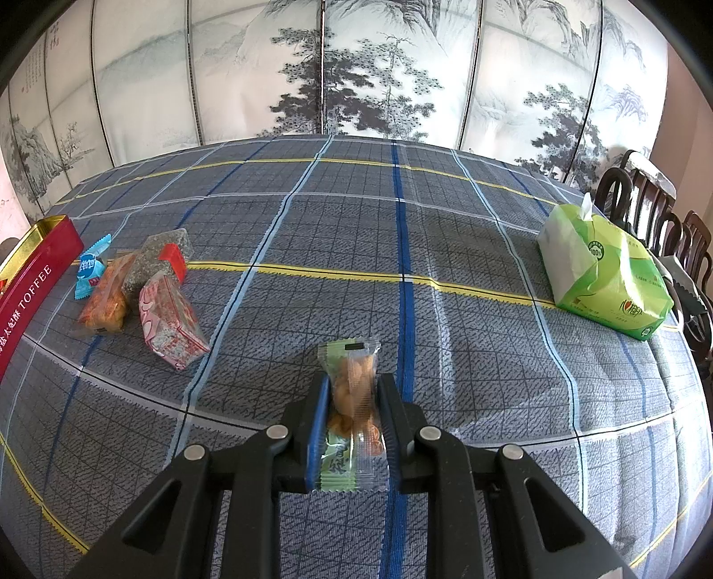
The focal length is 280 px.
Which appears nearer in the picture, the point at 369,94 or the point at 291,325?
the point at 291,325

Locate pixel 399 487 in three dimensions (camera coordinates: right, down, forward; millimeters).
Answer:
(14, 50, 64)

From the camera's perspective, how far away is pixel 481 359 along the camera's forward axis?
0.455ft

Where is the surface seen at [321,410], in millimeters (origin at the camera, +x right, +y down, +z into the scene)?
(-10, 34, 87)

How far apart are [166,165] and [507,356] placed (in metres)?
0.555

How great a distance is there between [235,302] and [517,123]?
1078mm

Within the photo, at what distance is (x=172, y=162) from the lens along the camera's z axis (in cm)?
36.7

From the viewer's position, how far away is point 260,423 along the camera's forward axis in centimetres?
11.4

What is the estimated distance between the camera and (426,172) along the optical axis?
0.311 meters

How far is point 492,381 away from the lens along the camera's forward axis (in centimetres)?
12.9

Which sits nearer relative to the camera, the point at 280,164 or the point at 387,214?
the point at 387,214

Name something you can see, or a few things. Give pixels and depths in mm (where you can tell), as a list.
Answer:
- dark bar (154,263): 145 mm
- green tissue pack (602,276)
- blue candy (92,267)
- orange packet (105,303)

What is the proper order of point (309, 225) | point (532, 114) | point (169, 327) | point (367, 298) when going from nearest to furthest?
point (169, 327), point (367, 298), point (309, 225), point (532, 114)

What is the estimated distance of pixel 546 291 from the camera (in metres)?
0.180

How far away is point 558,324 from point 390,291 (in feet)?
0.425

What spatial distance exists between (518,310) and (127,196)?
0.504 metres

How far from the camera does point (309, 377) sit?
0.131 meters

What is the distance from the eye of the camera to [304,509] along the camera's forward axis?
90 mm
